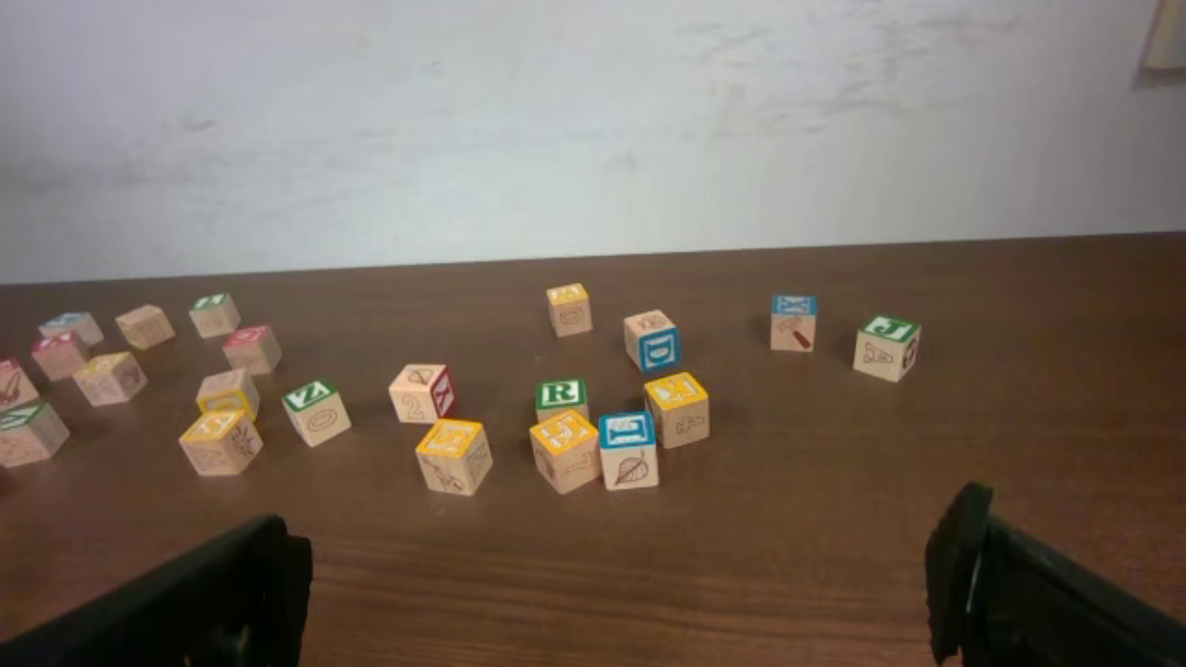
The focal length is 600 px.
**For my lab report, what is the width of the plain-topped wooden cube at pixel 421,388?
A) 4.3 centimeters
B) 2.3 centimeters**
A)

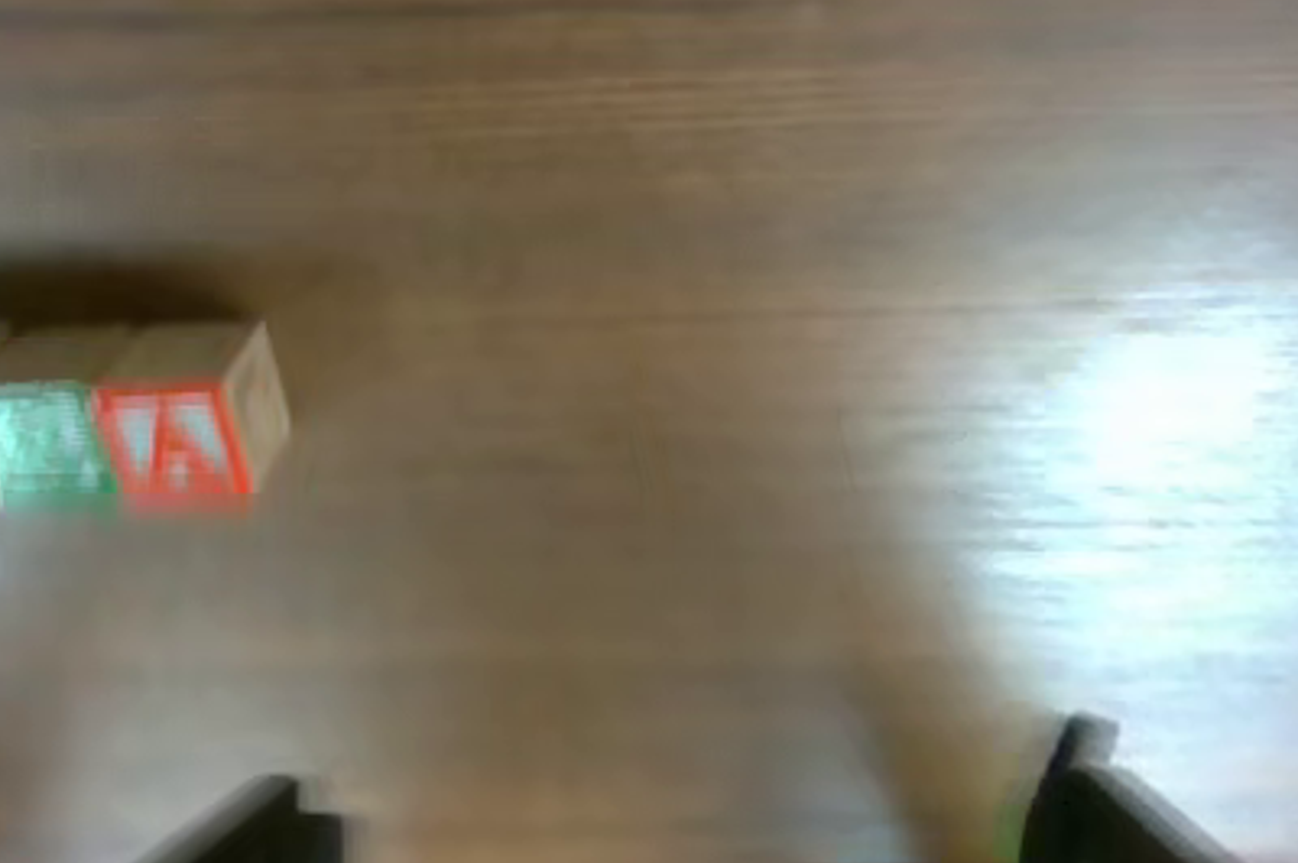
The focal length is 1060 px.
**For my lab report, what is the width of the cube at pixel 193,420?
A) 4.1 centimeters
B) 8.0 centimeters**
A)

